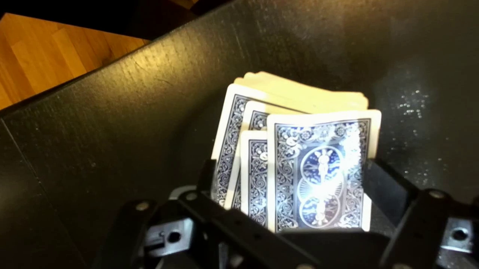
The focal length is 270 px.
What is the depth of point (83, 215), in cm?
21.2
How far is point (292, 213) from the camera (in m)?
0.158
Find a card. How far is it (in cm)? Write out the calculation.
Position in the image: (322, 144)
Edge pixels: (267, 171), (361, 170)
Size in pixels = √((361 − 267)² + (171 − 170)²) = 94 px
Actual size ≈ 5.2 cm
Distance = focal length × actual size / size in pixels = 270 × 5.2 / 94 = 14.9 cm
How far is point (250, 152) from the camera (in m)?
0.152
